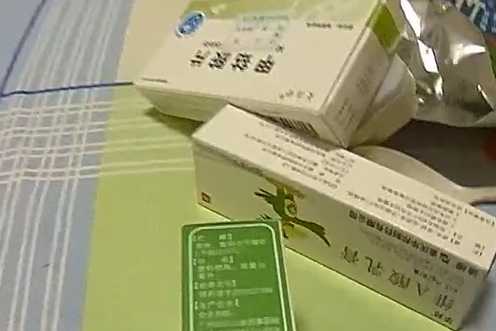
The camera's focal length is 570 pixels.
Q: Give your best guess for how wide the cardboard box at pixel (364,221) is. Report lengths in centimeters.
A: 4.6
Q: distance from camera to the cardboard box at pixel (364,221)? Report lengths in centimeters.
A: 20.0
